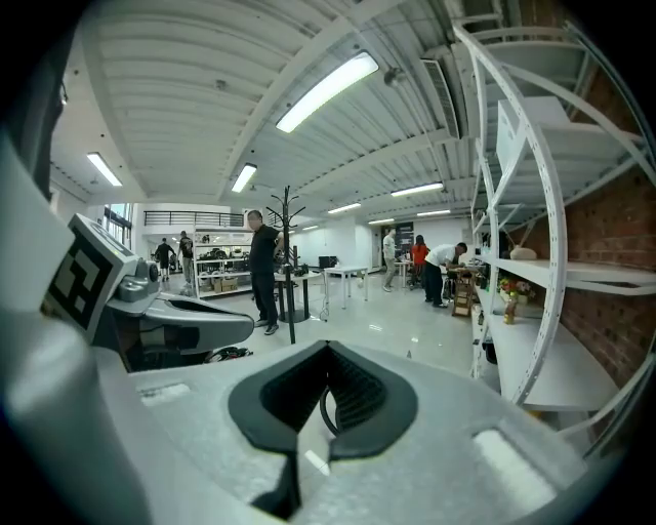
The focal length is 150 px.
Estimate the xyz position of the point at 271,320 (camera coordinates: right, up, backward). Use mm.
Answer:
(-795, -771, -1944)

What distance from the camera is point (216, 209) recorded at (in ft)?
19.35

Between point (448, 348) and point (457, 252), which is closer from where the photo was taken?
point (448, 348)

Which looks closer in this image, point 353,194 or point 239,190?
point 239,190

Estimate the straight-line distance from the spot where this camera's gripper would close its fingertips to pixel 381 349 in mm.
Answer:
1791

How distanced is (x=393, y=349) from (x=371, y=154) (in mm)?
3038

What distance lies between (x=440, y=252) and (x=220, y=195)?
5036 mm

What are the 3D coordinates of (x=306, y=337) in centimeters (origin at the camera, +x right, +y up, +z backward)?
(-29.5, -95.6, -185.9)

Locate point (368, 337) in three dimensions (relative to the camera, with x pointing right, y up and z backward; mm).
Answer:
(484, -938, -1805)

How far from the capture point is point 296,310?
9.186ft

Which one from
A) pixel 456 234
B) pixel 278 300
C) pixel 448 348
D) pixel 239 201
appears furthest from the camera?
pixel 456 234

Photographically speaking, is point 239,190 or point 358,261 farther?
point 358,261

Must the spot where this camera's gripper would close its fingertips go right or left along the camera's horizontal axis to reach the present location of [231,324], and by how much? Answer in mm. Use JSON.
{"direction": "left", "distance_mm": 89}

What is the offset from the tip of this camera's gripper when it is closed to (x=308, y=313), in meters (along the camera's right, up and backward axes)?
(-0.359, -0.779, -2.385)

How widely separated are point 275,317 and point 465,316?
3007 mm

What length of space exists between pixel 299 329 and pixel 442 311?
2496mm

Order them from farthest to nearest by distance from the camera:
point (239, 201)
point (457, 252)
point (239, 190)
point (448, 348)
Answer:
point (239, 201)
point (239, 190)
point (457, 252)
point (448, 348)

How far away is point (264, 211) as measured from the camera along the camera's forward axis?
14.984 feet

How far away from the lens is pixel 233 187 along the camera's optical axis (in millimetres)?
2618

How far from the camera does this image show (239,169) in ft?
8.46

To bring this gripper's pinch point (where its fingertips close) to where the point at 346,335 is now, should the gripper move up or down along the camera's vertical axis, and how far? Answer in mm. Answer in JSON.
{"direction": "down", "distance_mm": 891}

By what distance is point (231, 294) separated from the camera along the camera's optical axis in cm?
380.4

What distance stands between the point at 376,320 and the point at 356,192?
3562 millimetres

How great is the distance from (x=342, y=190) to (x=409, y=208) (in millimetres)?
2695

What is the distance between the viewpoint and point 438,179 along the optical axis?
3.16 metres

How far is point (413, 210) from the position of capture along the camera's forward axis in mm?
5010

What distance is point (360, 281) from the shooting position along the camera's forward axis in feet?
15.72
